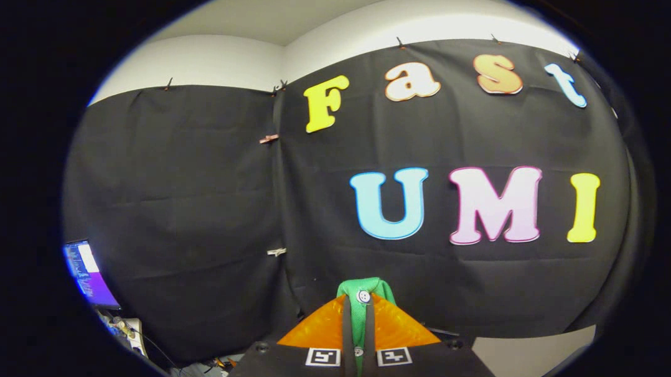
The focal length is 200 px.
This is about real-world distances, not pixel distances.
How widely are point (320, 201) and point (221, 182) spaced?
518mm

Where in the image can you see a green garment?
(365,287)

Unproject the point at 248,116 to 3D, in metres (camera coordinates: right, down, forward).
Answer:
(-0.541, -0.510, 1.097)

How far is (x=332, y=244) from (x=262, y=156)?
0.683 meters

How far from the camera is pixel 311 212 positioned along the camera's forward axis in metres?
1.010

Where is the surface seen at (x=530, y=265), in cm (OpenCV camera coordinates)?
(68.7, 29.6, 42.0)

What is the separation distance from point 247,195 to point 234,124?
1.565 feet

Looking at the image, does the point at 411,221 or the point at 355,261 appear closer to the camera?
the point at 411,221

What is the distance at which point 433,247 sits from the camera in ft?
2.173

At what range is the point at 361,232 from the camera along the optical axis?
845 mm

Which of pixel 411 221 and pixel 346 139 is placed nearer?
pixel 411 221

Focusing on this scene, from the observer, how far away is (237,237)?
90.5 centimetres

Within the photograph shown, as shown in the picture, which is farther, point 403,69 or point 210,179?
point 210,179

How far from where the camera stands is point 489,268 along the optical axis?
1.716 feet

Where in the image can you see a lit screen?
(89,273)

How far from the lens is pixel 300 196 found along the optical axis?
1.057 meters

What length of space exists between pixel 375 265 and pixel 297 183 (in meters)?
0.614

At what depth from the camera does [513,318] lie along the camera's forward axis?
1.307ft

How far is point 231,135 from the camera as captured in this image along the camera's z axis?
3.292 ft
